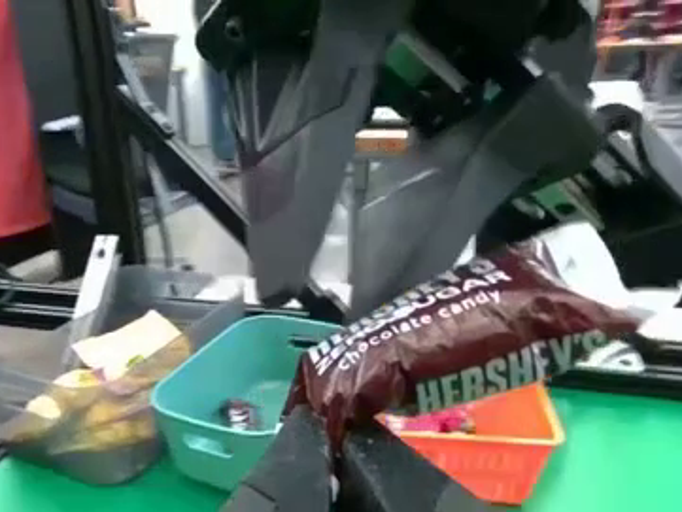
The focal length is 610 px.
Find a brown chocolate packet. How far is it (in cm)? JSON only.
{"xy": [463, 350], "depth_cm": 9.6}
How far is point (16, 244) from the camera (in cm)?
311.8
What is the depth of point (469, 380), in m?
0.097
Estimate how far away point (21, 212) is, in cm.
309.4
